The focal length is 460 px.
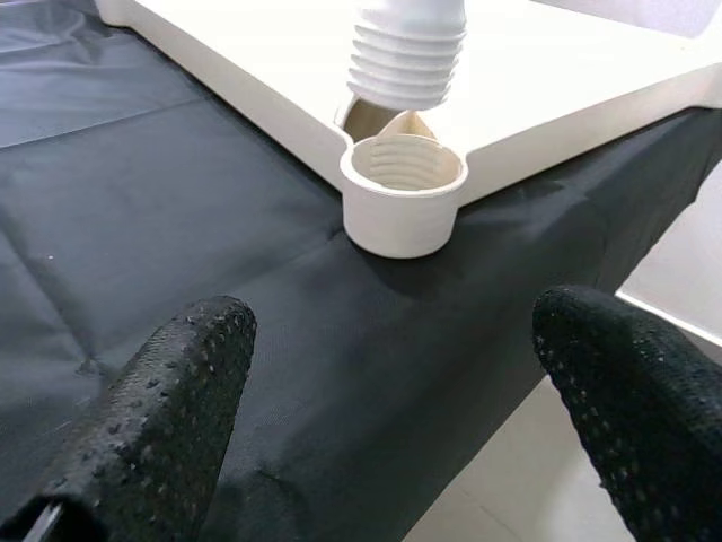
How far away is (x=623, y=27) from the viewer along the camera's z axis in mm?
450

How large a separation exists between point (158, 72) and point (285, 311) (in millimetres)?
322

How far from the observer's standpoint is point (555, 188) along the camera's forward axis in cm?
27.6

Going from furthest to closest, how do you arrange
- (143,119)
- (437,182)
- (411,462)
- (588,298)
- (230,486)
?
(143,119), (437,182), (411,462), (230,486), (588,298)

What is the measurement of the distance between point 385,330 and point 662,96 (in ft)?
0.955

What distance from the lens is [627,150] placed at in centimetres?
31.6

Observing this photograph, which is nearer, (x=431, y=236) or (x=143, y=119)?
(x=431, y=236)

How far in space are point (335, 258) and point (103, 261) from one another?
110 millimetres

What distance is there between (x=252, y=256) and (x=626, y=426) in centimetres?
18.1

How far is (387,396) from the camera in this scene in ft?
0.595

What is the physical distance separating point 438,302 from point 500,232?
0.206 ft

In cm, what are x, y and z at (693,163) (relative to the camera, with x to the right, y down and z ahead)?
(28.0, -9.1, 38.2)

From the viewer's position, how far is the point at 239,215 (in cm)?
24.7

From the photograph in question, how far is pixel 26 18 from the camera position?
1.651ft

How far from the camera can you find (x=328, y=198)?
0.262 meters

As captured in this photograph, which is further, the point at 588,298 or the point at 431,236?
the point at 431,236

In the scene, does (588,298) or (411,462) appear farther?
(411,462)

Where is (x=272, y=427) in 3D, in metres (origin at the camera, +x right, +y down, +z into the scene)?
(-0.031, 0.054, 0.159)

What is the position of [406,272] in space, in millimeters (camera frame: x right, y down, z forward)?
(21, 1, 217)

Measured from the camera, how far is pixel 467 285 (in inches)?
8.53

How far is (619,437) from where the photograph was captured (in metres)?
0.072

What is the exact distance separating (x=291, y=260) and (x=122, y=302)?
2.99 inches

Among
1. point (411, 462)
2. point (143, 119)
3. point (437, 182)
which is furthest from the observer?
point (143, 119)
